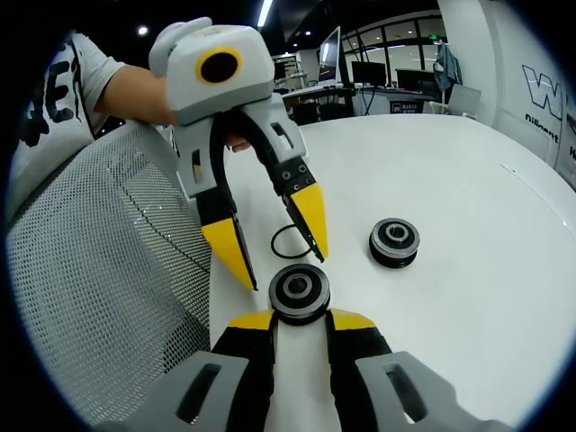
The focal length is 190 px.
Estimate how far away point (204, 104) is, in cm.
10.1
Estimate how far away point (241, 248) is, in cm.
11.0
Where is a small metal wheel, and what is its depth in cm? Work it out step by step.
Location: (299, 287)
Endpoints: (271, 301), (329, 287)
Apparent size = √((329 - 271)² + (301 - 287)²) = 60 px
Real size ≈ 3.9 cm
Distance = focal length · real size / apparent size = 190 · 3.9 / 60 = 12.3 cm
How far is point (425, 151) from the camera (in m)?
0.29
